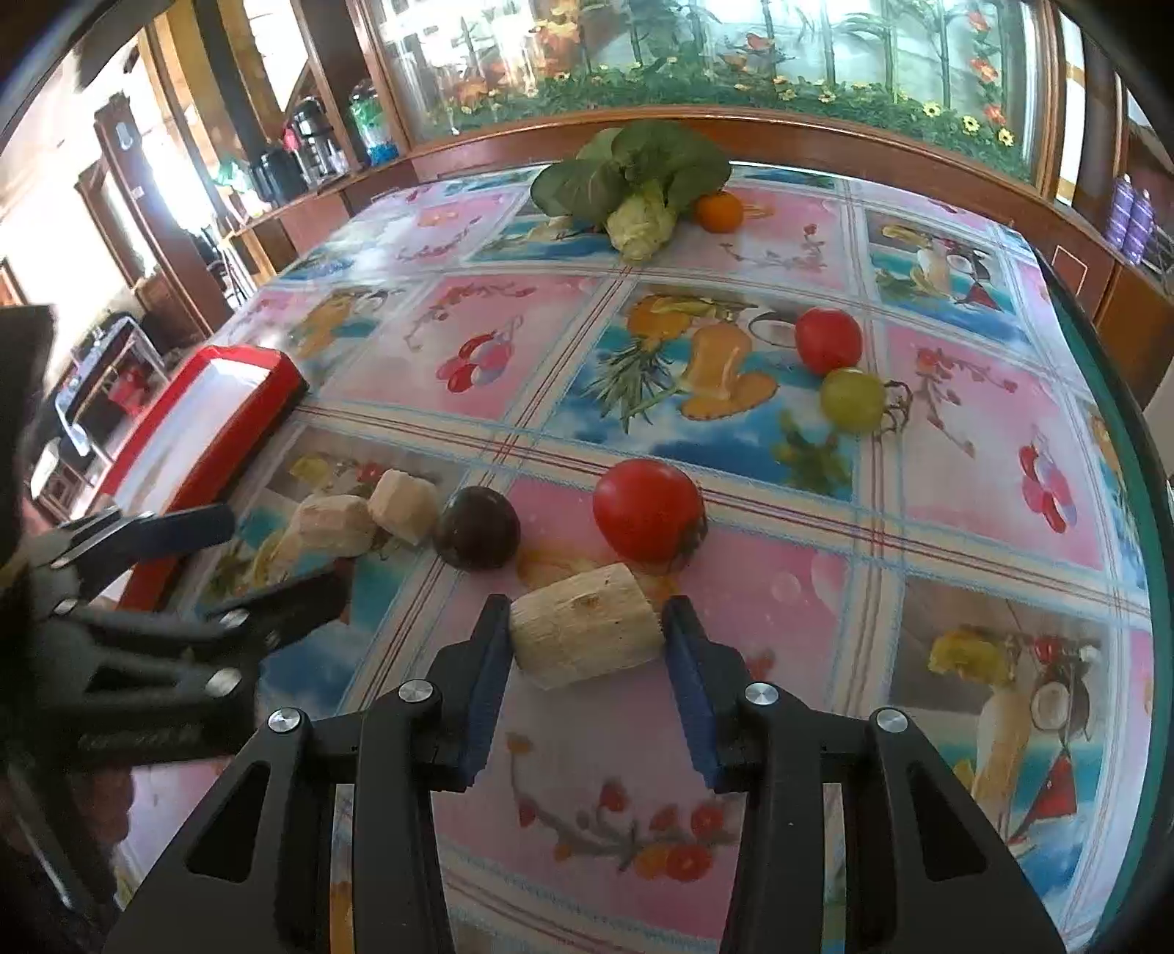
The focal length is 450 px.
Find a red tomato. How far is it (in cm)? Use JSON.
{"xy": [650, 510], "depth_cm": 12.5}
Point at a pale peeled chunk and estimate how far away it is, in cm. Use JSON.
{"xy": [584, 632], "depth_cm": 10.2}
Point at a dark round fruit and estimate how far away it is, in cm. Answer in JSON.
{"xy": [478, 528], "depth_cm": 13.7}
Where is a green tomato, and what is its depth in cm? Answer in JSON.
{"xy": [853, 398], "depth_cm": 14.3}
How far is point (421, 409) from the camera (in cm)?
20.6
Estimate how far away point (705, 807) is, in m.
0.096
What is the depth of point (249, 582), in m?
0.166
